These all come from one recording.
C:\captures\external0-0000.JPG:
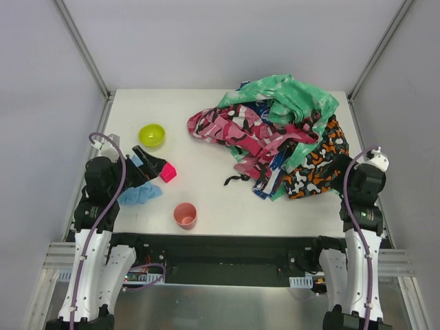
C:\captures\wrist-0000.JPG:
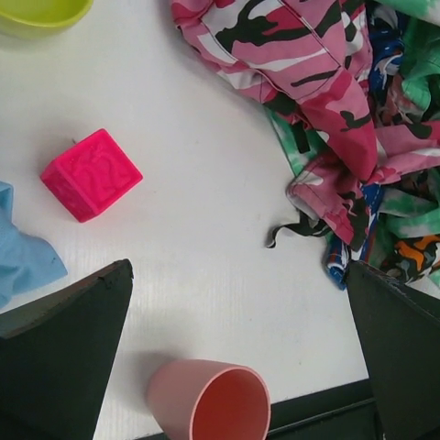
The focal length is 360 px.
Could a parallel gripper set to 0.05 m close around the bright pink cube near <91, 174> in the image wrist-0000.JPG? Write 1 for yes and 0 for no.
0
